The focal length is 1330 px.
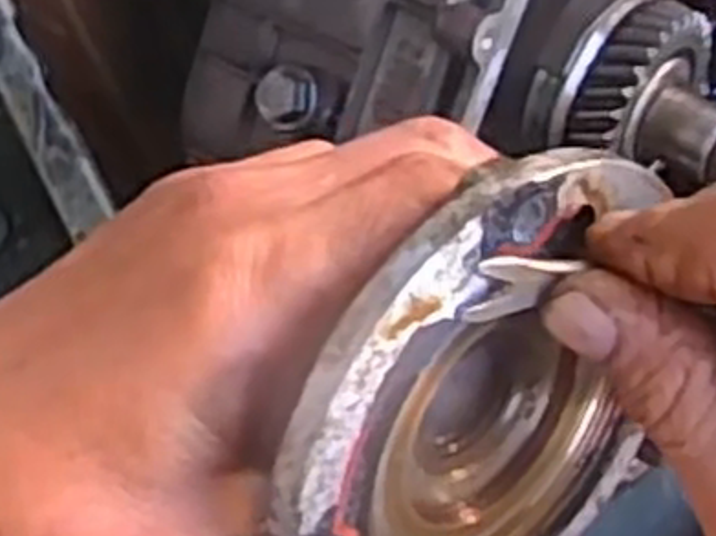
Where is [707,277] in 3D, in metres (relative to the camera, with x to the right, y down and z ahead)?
(0.057, 0.001, 0.213)

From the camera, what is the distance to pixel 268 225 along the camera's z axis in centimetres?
24.0

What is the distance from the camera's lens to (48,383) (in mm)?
242

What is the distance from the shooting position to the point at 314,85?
0.576m

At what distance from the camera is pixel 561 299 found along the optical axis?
0.235 m

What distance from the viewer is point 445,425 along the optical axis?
283 millimetres

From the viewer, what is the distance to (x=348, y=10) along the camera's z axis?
57.6 cm

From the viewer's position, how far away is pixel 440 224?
8.97 inches

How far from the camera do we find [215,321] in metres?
0.234

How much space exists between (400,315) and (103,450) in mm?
60

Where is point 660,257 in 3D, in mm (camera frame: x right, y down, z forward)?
(52, -2, 225)

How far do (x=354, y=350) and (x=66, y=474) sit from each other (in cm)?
5.8

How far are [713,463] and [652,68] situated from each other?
1.134 feet

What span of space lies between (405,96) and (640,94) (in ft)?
0.314

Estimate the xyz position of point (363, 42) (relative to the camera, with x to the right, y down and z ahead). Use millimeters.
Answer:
(3, -93, 572)

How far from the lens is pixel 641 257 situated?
0.752ft
